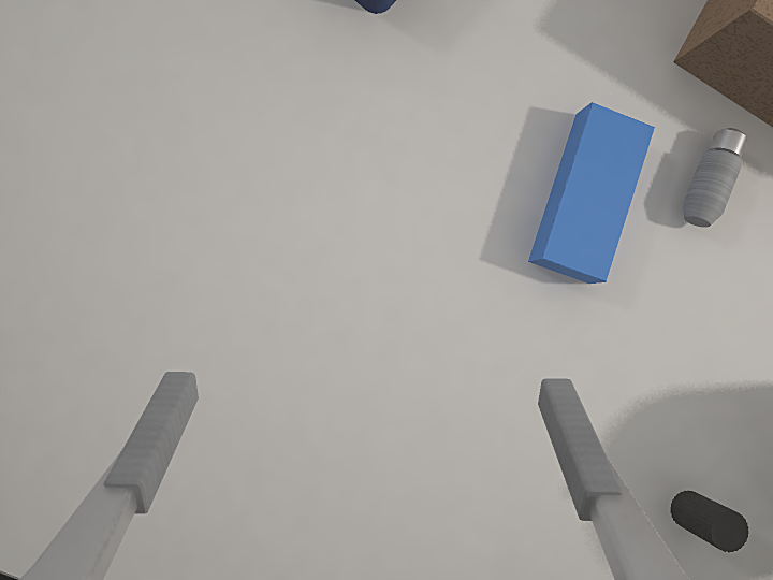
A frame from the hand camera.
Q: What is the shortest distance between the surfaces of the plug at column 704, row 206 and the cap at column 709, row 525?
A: 12.6 cm
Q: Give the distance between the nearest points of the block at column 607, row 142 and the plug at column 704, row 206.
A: 2.9 cm
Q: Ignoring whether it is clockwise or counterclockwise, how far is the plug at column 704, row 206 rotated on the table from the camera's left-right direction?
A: 66°
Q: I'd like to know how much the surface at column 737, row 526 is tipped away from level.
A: 0°
